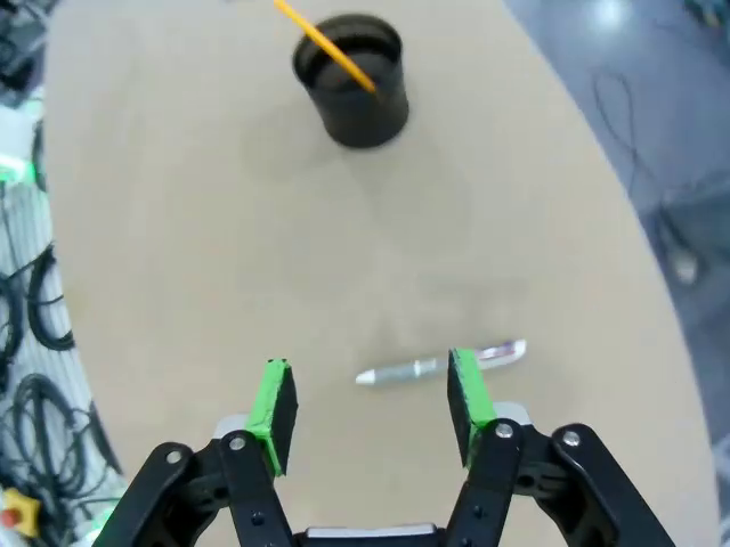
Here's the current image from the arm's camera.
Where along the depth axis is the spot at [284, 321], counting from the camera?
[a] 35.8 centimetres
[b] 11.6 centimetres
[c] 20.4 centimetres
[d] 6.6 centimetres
[a]
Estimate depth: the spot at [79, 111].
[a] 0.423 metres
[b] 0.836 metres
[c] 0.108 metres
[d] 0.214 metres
[a]
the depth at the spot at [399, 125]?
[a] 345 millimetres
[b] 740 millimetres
[a]
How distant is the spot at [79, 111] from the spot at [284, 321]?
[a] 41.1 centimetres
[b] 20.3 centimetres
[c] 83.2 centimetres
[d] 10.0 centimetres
[a]
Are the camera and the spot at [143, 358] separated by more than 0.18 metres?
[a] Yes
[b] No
[a]
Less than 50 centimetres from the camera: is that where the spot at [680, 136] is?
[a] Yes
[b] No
[b]
